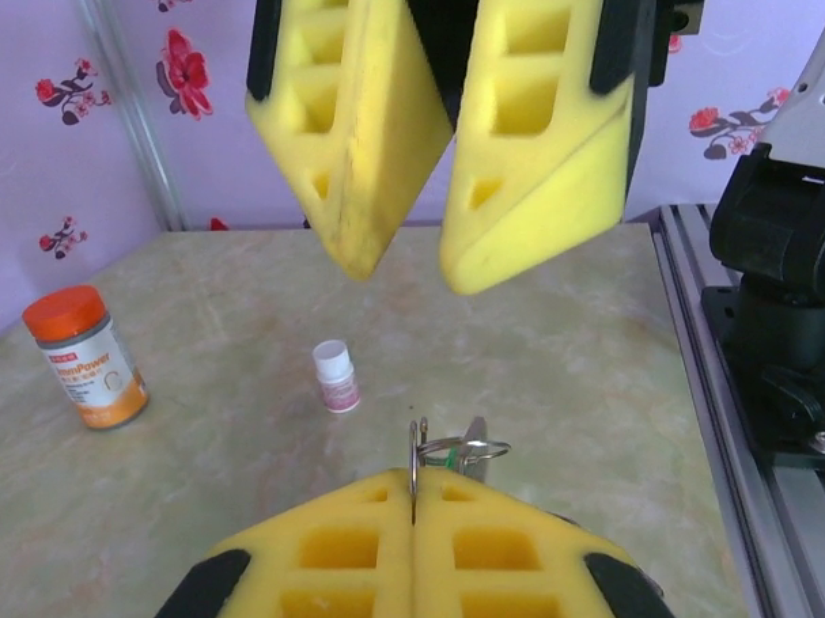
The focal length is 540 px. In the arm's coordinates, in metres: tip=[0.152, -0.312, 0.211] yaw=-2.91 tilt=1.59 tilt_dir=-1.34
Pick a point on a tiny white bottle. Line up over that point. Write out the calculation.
Tiny white bottle: pixel (335, 374)
Spot straight below the gripper: below the picture
Error right in the picture ≈ -0.083 m
Error up in the picture ≈ 0.249 m
Picture right, in the arm's axes = (cos(yaw), sin(yaw)) = (cos(-2.91), sin(-2.91)) = (-0.973, -0.230)
Picture up, in the arm's axes = (-sin(yaw), cos(yaw)) = (0.230, -0.973)
Move = error right × picture right + error up × picture up = -0.083 × (-0.973, -0.230) + 0.249 × (0.230, -0.973) = (0.138, -0.223) m
Goal = tip + move = (0.152, -0.312) + (0.138, -0.223) = (0.290, -0.535) m
Distance to move = √(0.138² + (-0.223)²) = 0.262 m
Lined up to begin with (within 0.02 m)? 0.262 ≥ 0.02, so no
